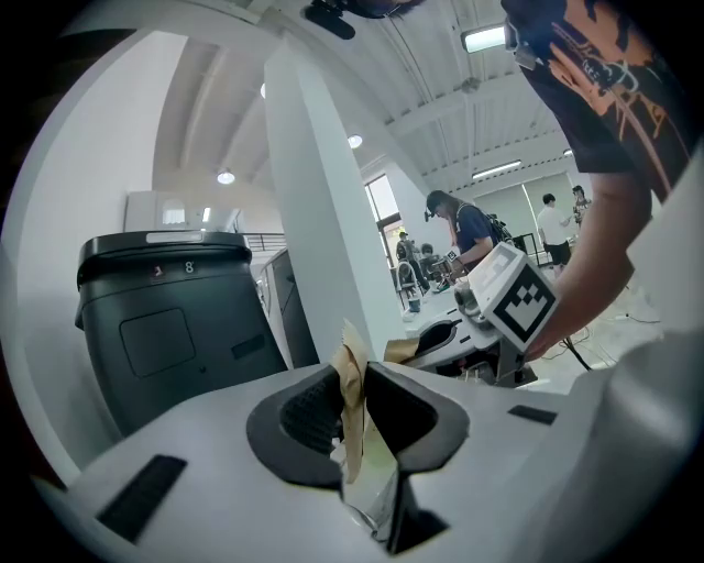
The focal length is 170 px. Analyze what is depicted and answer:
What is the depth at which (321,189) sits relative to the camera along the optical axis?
0.395m

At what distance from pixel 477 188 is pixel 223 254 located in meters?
4.799

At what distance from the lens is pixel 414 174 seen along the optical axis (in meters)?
2.422

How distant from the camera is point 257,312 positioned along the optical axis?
1.592 feet

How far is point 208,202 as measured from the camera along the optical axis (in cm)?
326.9

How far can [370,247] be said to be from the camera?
1.511ft

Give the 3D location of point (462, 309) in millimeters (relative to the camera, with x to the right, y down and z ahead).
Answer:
(141, 36, 190)

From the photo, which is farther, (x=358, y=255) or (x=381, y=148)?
(x=381, y=148)

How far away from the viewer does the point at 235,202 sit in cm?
355.2

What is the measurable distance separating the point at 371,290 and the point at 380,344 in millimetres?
144

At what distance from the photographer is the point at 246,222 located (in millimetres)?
3725

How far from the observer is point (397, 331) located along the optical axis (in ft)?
1.624

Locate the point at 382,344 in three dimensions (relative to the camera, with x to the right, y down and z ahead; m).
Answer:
(0.079, 0.169, 0.423)

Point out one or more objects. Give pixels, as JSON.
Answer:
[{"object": "thin tan packet", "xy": [353, 378]}]

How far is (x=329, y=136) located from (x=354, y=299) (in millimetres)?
510

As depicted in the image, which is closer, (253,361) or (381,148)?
(253,361)

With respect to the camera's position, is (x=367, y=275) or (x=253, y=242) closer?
(x=367, y=275)

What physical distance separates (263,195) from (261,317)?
4.674m
